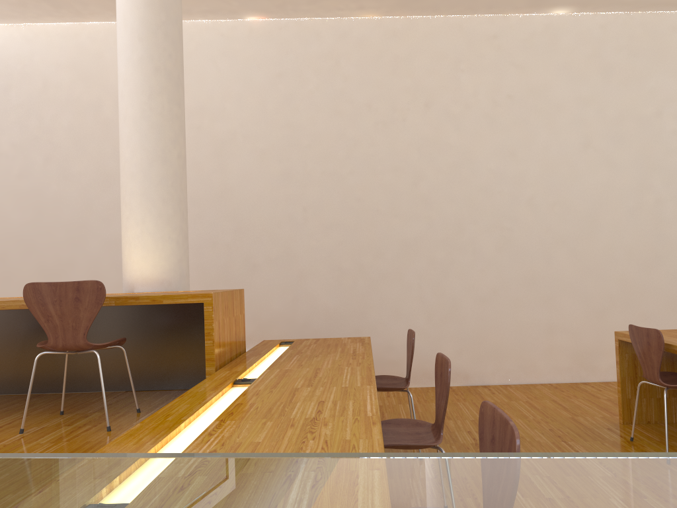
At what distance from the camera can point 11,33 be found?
18.4 ft

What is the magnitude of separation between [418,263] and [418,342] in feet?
2.36

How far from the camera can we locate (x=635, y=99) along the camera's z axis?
17.6 ft

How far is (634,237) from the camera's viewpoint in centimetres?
532

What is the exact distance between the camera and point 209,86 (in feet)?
18.1

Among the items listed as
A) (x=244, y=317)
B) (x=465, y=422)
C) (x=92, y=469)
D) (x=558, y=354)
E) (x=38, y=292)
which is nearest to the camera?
(x=92, y=469)

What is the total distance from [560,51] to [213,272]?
3.80 m

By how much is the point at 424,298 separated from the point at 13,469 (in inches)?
182

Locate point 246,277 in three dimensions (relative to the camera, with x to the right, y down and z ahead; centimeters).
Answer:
(-86, 22, 545)

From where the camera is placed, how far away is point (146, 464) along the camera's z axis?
919 millimetres

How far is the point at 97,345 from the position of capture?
2748 mm

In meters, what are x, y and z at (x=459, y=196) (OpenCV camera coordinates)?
(1.11, -0.53, 5.40)

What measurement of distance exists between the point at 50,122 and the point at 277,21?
2357mm

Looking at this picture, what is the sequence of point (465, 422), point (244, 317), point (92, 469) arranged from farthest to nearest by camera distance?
point (465, 422), point (244, 317), point (92, 469)

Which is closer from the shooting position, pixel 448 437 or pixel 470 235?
pixel 448 437

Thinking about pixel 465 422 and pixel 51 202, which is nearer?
pixel 465 422

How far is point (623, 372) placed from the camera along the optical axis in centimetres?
386

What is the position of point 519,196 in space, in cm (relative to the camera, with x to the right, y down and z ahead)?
(166, -52, 537)

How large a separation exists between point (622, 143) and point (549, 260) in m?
1.26

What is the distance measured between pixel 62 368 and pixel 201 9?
341cm

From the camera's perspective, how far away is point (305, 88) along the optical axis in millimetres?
5492

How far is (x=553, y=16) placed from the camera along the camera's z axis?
542 centimetres
